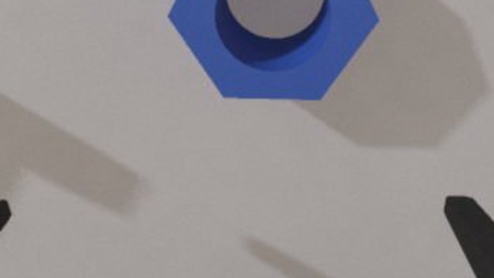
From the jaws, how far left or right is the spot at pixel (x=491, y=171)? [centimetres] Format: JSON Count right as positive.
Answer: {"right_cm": 6}
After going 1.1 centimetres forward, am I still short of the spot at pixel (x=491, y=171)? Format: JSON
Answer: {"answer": true}
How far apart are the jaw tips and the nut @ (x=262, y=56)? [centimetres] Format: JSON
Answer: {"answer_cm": 3}
